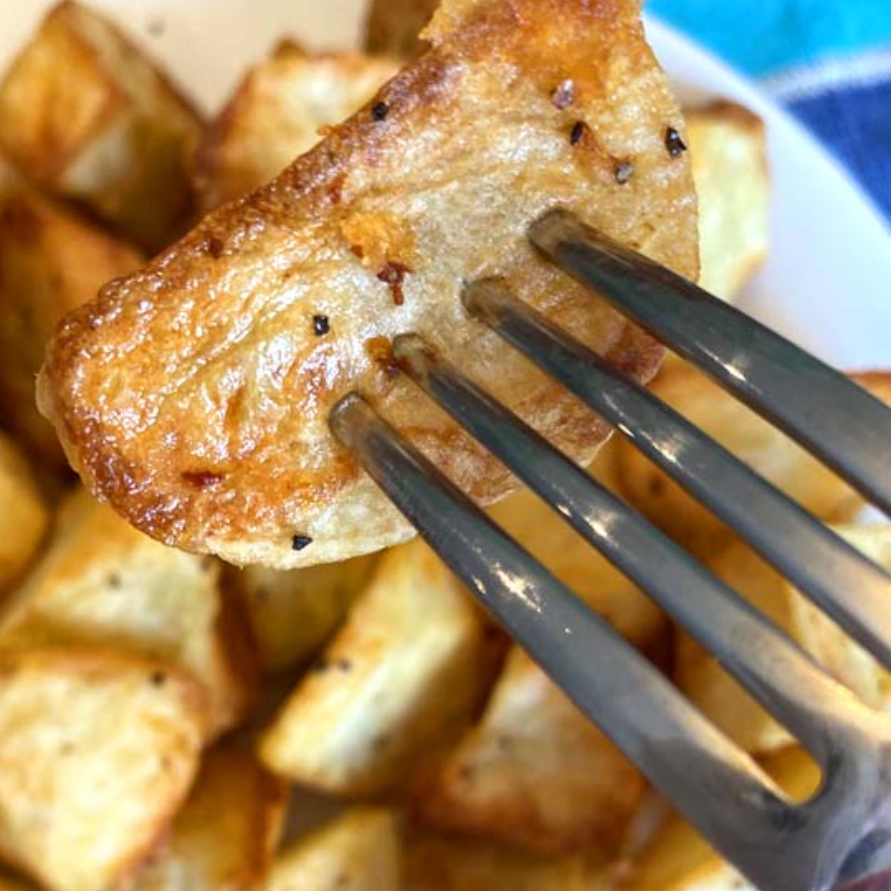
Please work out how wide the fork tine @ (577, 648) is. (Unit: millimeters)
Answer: around 4 mm
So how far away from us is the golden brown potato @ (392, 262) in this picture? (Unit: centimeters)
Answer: around 14.7 cm
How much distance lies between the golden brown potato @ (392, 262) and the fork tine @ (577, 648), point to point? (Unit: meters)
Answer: around 0.028 m
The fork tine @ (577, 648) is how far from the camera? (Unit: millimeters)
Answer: around 137 mm
